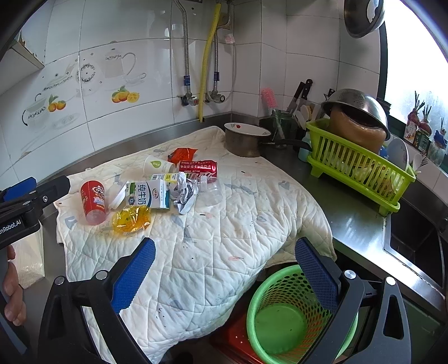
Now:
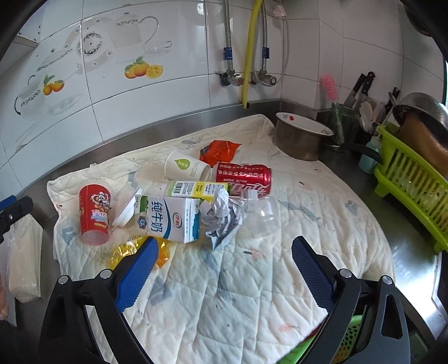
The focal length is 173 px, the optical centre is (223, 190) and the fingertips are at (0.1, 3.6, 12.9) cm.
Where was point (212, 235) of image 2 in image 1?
[178, 203]
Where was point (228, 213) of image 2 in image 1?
[186, 186]
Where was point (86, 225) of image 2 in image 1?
[90, 207]
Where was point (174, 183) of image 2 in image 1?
[151, 175]
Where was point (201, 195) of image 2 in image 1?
[169, 181]
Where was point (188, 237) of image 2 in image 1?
[163, 204]
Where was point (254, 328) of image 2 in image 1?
[210, 259]
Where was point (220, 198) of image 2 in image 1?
[180, 177]
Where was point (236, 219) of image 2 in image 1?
[192, 190]
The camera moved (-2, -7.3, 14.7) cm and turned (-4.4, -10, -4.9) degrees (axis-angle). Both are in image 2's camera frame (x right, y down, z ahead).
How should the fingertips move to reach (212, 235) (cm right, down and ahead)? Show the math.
Match in image 1: (178, 203)
Lens distortion: small
Without the rotation = (178, 203) rotated by (4.4, 10, 4.9) degrees = (209, 187)
Shift in y = 187 − 235 = -48 px
Pixels from centre = 187 − 190 = -3 px
Depth = (focal length × move down − pixels from centre × move ahead) / shift = (173 × (-7.3) − (-3) × 14.7) / (-48) = (-1262.9 − (-44.1)) / (-48) = -1218.8 / (-48) = 25.4 cm
Right of the camera ≈ -1.7 cm
Down from the camera ≈ 6.8 cm
Offset = (right, down, depth) − fingertips = (-1.7, 6.8, 25.4) − (0.1, 3.6, 12.9) = (-1.8, 3.2, 12.5) cm
Between the fingers? no
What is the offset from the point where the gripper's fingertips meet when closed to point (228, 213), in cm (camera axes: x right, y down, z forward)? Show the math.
Match in image 1: (186, 186)
Lens distortion: small
Without the rotation = (186, 186) rotated by (4.4, 10, 4.9) degrees = (218, 171)
Shift in y = 171 − 213 = -42 px
Pixels from centre = 171 − 190 = -19 px
Depth = (focal length × move down − pixels from centre × move ahead) / shift = (173 × (-7.3) − (-19) × 14.7) / (-42) = (-1262.9 − (-279.3)) / (-42) = -983.6 / (-42) = 23.4 cm
Right of the camera = (x − centre x) × depth / focal length = (228 − 223) × 23.4 / 173 = 0.7 cm
Down from the camera = (y − centre y) × depth / focal length = (213 − 190) × 23.4 / 173 = 3.1 cm
Offset = (right, down, depth) − fingertips = (0.7, 3.1, 23.4) − (0.1, 3.6, 12.9) = (0.6, -0.5, 10.5) cm
Between the fingers? no
